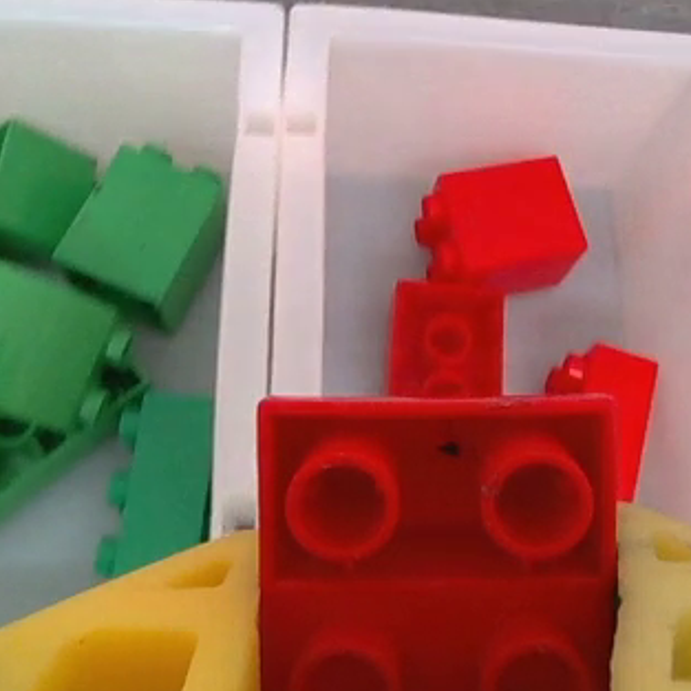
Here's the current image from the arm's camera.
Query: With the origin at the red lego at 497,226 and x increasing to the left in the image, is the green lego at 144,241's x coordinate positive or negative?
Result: Positive
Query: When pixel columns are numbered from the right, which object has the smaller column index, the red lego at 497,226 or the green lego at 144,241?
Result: The red lego
